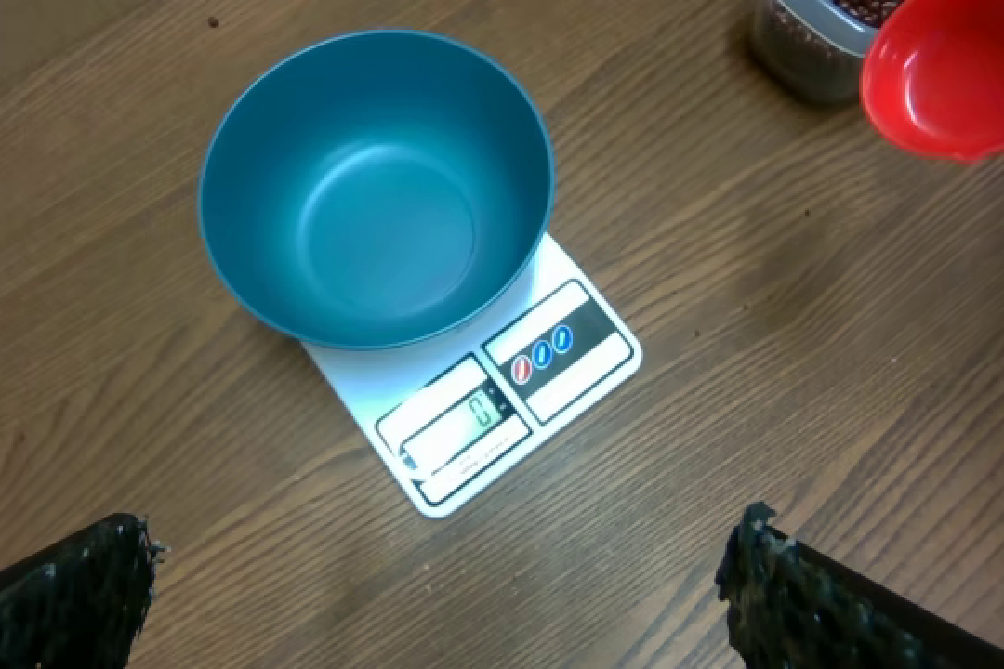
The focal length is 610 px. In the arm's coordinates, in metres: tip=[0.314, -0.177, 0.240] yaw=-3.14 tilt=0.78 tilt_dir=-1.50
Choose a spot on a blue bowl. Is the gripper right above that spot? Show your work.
Blue bowl: pixel (378, 179)
Spot straight below the gripper: (471, 543)
Offset right in the picture ~ -0.053 m
Offset up in the picture ~ 0.199 m
Picture right, in the arm's axes = (cos(yaw), sin(yaw)) = (cos(-3.14), sin(-3.14)) = (-1.000, -0.002)
Picture up, in the arm's axes = (-sin(yaw), cos(yaw)) = (0.002, -1.000)
Move = offset right * picture right + offset up * picture up = -0.053 * (-1.000, -0.002) + 0.199 * (0.002, -1.000) = (0.053, -0.199) m
New position = tip + move = (0.314, -0.177) + (0.053, -0.199) = (0.367, -0.376) m
Length of the move = sqrt(0.053**2 + (-0.199)**2) = 0.206 m
Lined up (within 0.02 m)? 0.206 >= 0.02, so no
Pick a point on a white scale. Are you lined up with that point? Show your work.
White scale: pixel (462, 398)
Spot straight below the gripper: (471, 543)
Offset right in the picture ~ -0.005 m
Offset up in the picture ~ 0.075 m
Picture right, in the arm's axes = (cos(yaw), sin(yaw)) = (cos(-3.14), sin(-3.14)) = (-1.000, -0.002)
Picture up, in the arm's axes = (-sin(yaw), cos(yaw)) = (0.002, -1.000)
Move = offset right * picture right + offset up * picture up = -0.005 * (-1.000, -0.002) + 0.075 * (0.002, -1.000) = (0.005, -0.075) m
New position = tip + move = (0.314, -0.177) + (0.005, -0.075) = (0.319, -0.252) m
Length of the move = sqrt(0.005**2 + (-0.075)**2) = 0.075 m
Lined up (within 0.02 m)? 0.075 >= 0.02, so no
